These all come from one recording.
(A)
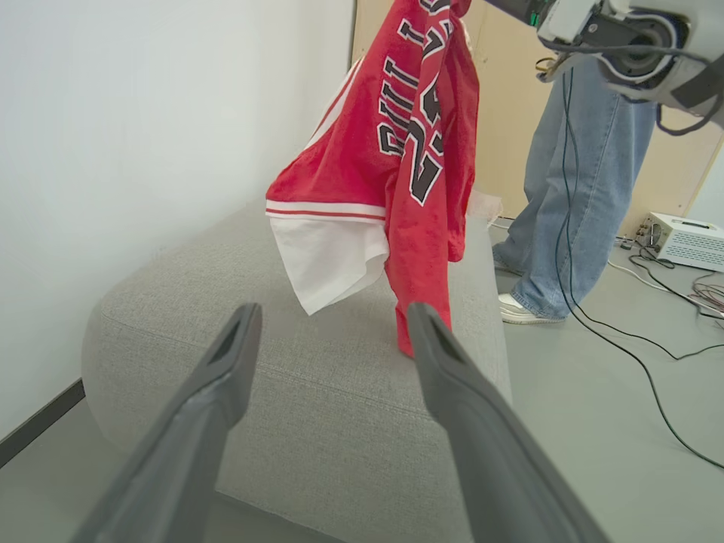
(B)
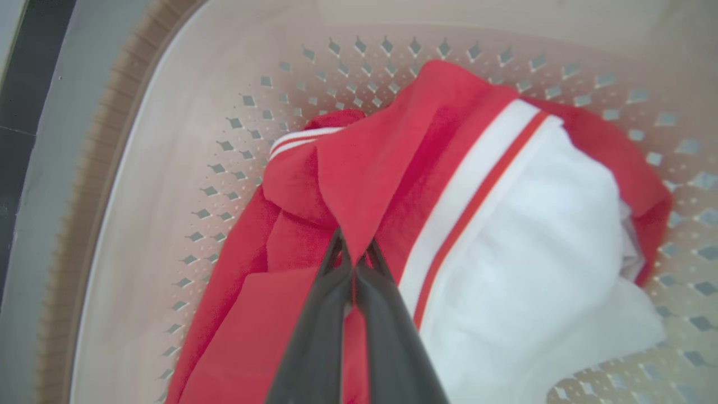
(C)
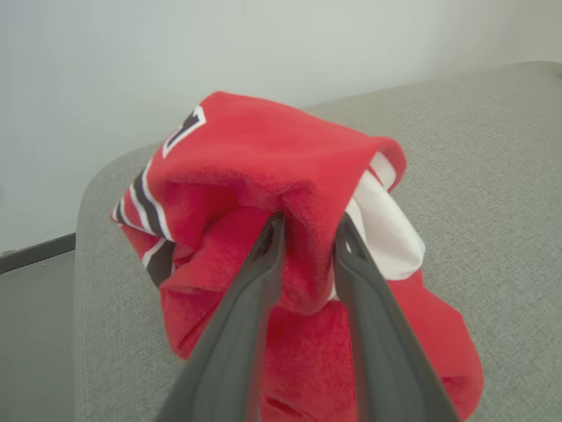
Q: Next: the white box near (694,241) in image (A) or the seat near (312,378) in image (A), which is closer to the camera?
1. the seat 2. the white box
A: 1.
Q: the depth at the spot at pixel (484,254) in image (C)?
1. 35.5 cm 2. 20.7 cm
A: 2.
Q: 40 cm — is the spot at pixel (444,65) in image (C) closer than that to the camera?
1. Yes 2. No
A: 2.
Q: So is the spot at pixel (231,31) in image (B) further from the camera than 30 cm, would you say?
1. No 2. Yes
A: 1.
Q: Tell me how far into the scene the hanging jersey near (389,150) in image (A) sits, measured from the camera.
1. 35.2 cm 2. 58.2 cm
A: 1.
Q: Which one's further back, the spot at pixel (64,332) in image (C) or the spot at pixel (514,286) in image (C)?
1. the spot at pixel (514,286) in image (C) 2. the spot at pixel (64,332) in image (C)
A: 2.
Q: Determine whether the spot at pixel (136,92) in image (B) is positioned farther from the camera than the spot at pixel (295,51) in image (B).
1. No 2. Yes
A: 1.
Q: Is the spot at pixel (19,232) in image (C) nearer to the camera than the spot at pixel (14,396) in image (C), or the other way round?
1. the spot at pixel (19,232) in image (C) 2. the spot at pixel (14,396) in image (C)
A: 2.
